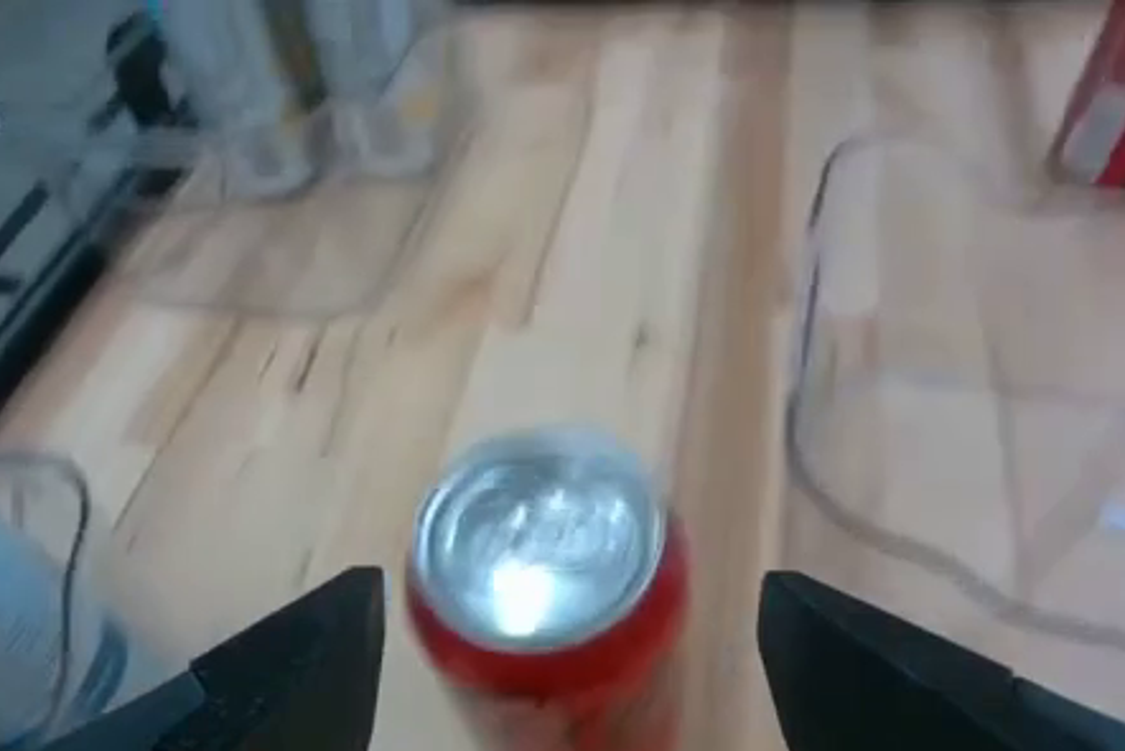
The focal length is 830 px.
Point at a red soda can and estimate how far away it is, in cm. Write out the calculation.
Pixel: (548, 558)
Edge pixels: (416, 624), (680, 624)
Size in pixels = 680 − 416 = 264 px
Real size ≈ 5.6 cm
Depth = focal length × real size / size in pixels = 830 × 5.6 / 264 = 17.6 cm
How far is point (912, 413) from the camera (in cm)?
33.4
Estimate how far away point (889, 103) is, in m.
0.46
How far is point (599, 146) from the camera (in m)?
0.47
